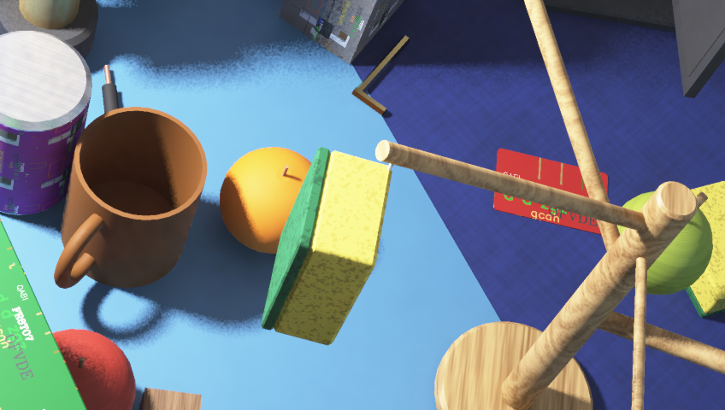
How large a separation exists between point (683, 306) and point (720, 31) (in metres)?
0.209

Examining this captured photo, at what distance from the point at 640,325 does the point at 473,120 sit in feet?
1.184

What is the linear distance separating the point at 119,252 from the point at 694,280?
363 millimetres

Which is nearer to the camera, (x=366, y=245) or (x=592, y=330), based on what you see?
(x=366, y=245)

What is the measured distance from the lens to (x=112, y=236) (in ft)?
3.208

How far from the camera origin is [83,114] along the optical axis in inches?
38.30

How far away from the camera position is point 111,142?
40.16 inches

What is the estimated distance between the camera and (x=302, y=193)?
2.529 ft

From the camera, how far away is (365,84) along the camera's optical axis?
1.157 metres

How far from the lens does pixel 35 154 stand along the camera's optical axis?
97.4 cm

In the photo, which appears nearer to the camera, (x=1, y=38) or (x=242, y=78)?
(x=1, y=38)

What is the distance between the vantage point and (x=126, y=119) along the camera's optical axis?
1002 mm

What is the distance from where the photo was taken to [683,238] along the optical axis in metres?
0.987

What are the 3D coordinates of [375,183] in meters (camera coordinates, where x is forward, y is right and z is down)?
(0.751, 0.006, -0.010)

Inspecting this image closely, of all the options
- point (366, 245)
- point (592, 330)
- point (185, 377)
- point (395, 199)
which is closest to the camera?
point (366, 245)

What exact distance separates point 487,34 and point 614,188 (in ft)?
0.510

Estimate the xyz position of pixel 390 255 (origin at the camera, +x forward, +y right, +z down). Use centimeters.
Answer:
(109.6, 1.9, 3.5)
